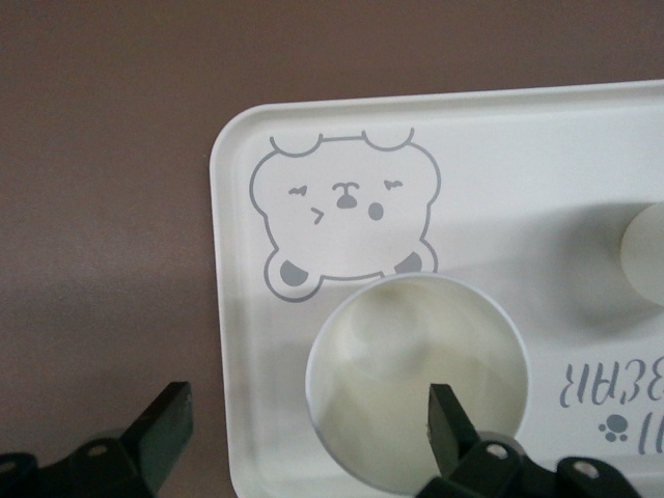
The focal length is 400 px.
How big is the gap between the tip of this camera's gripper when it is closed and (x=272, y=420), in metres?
0.064

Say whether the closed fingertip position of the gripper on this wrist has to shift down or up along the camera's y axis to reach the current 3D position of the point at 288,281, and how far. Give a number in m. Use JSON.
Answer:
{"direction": "up", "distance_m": 0.047}

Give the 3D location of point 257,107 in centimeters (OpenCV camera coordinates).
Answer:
(-4.0, -7.6, 20.8)

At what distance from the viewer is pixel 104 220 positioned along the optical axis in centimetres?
22.1

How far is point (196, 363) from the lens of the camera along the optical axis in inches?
8.67

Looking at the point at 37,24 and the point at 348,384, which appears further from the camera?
the point at 37,24

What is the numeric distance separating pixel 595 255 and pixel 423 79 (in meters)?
0.136

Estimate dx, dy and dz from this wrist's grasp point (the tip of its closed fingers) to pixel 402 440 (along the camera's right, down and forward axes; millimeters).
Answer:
(39, 17, 5)

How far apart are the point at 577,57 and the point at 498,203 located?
0.094m

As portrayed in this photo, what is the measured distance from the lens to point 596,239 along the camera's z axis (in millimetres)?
219

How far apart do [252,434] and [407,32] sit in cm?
23.6

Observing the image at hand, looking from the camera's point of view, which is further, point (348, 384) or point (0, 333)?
point (0, 333)

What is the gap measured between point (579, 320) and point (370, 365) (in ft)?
0.385

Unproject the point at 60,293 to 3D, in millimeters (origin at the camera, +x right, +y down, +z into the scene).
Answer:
(-152, 22, 221)

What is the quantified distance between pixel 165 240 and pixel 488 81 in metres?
0.199

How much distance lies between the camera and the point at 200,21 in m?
0.222

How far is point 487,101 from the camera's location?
21.5 centimetres

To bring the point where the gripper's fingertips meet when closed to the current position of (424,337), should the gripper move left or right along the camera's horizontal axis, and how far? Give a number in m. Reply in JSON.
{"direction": "right", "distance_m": 0.058}

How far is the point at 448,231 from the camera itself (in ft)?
0.720

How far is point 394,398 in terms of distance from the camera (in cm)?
20.0

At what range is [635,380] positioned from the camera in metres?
0.219

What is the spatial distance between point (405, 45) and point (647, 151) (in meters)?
0.146

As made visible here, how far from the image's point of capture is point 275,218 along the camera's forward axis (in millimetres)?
219

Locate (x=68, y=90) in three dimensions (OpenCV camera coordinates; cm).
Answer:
(-14.8, -9.1, 22.2)
